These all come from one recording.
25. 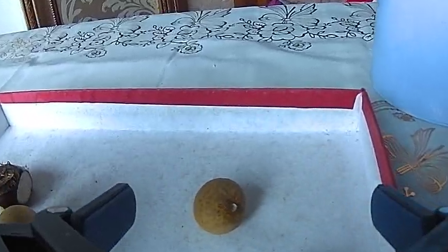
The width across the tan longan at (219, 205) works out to 2.8 centimeters.
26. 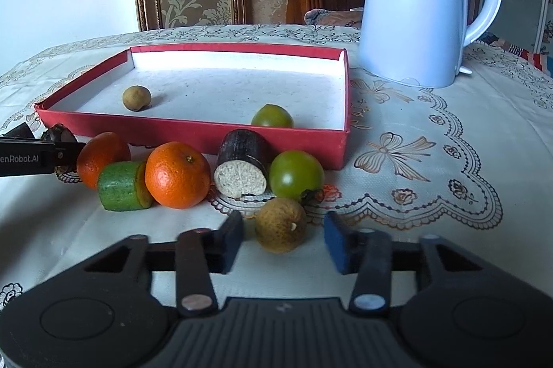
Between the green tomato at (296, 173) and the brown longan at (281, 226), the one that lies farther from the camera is the green tomato.
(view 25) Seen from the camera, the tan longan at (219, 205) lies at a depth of 19.4 centimeters.
